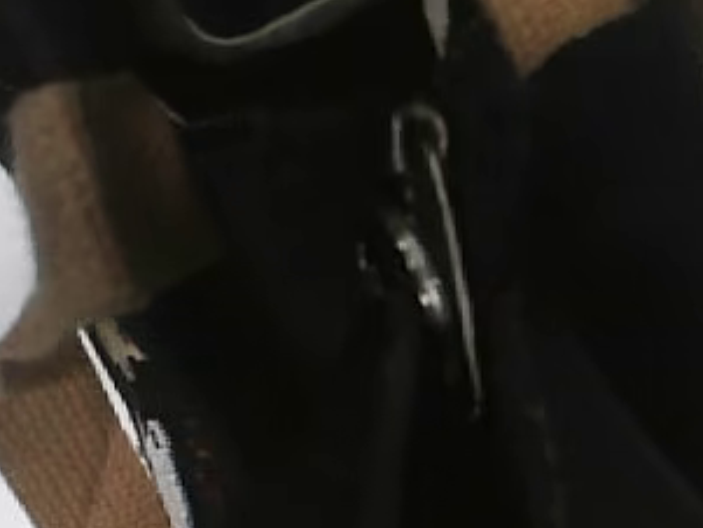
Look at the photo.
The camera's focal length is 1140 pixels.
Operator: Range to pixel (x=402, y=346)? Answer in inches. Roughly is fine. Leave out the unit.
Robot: 4
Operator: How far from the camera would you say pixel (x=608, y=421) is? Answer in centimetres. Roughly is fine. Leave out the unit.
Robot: 9
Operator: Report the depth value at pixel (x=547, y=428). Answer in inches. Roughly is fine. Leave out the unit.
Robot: 4
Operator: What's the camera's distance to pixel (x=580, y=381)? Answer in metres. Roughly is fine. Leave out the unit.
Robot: 0.10
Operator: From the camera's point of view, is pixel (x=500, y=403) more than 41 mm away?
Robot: yes
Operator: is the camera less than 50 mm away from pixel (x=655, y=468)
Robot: no
